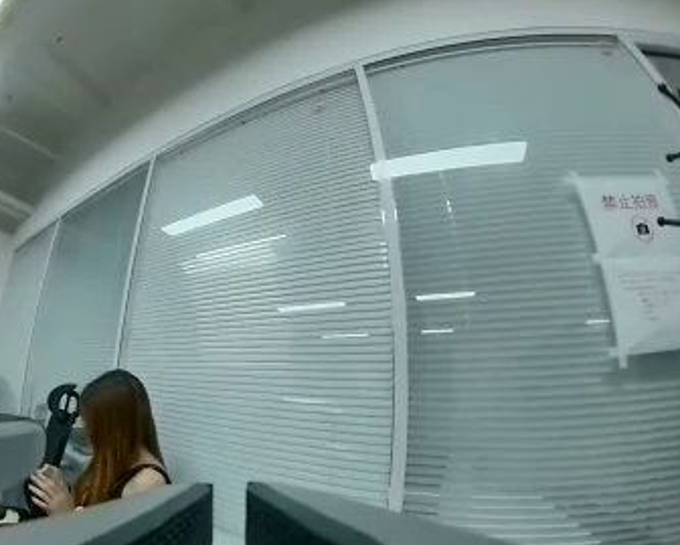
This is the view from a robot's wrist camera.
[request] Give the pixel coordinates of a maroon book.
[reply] I can't tell, because I don't see any maroon book.
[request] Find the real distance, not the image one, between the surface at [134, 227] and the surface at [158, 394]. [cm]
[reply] 82.9 centimetres.
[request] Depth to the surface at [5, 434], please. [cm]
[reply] 5.8 centimetres.
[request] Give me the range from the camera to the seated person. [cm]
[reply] 59.1 centimetres.
